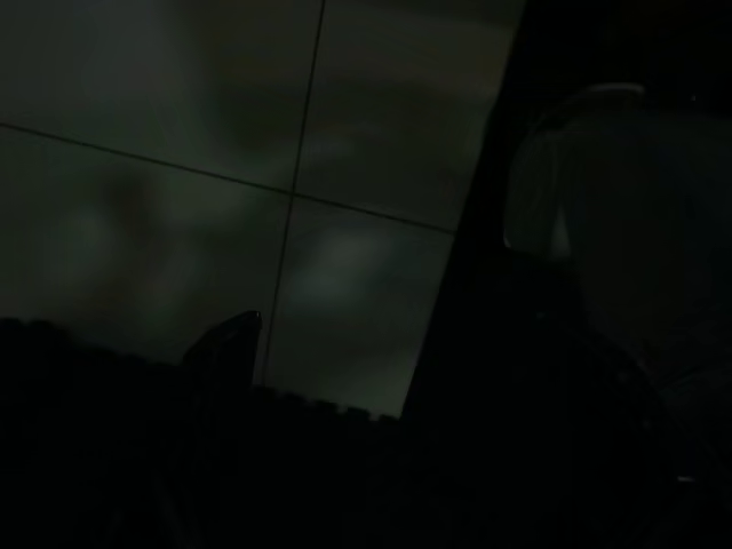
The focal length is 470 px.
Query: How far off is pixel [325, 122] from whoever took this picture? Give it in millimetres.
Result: 549 millimetres
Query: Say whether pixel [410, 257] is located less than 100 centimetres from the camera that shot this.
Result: yes
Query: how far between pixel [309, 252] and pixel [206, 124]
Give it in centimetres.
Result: 19.9 centimetres
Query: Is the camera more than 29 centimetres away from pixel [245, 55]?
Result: yes
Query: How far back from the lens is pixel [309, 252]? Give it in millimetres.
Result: 610 millimetres
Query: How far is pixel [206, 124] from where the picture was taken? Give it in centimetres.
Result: 55.8 centimetres
